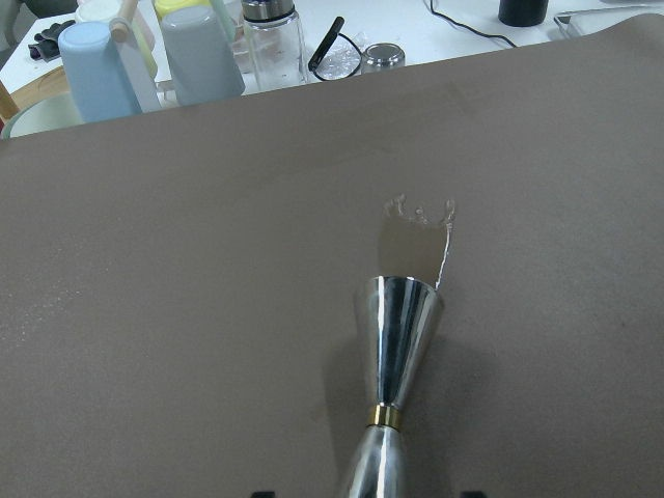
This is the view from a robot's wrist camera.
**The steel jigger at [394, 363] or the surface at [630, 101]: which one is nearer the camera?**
the steel jigger at [394, 363]

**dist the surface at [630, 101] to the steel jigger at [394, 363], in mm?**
approx. 329 mm

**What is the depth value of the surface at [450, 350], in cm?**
approx. 25.6 cm

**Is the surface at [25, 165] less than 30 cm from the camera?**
nope

